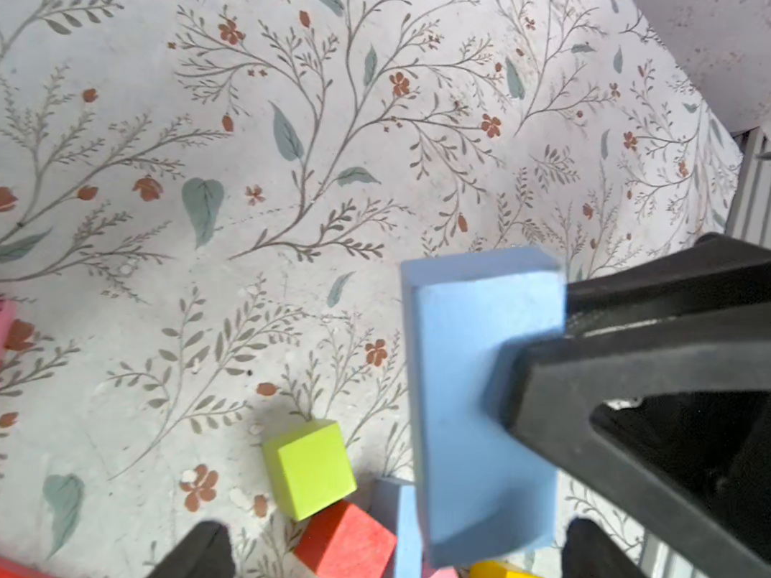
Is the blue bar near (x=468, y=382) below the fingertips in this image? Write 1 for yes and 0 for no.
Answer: 0.
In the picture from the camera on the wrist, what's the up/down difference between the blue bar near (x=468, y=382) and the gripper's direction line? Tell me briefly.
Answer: That's 29 millimeters up, gripper frame.
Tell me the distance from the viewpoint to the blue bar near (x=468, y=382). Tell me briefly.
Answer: Looks like 92 millimeters.
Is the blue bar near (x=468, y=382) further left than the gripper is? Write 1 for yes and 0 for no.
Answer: 0
